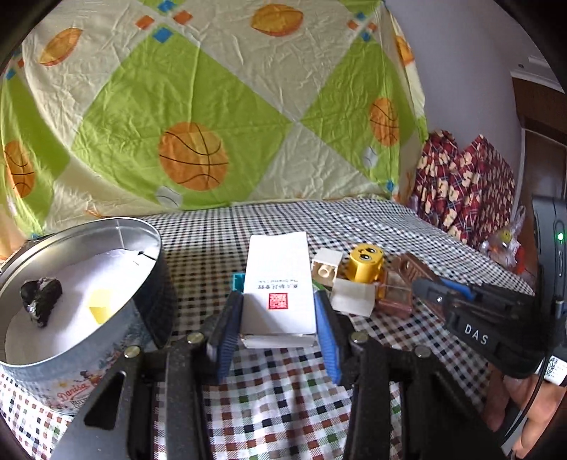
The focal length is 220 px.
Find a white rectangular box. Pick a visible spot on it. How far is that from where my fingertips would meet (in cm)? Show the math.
Where the fingertips would meet: pixel (276, 298), depth ≈ 13.1 cm
White rectangular box: pixel (278, 282), depth ≈ 12.6 cm
Forward = object depth − fingertip depth = 12.6 − 13.1 = -0.5 cm
Right of the fingertips ≈ 0.1 cm
Down from the fingertips ≈ -1.1 cm
Straight-line distance = √(forward² + right² + down²) = √((-0.5)² + 0.1² + (-1.1)²) = 1.2 cm
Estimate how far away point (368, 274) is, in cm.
25.0
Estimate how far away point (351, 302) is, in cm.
20.2
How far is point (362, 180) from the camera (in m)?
0.594
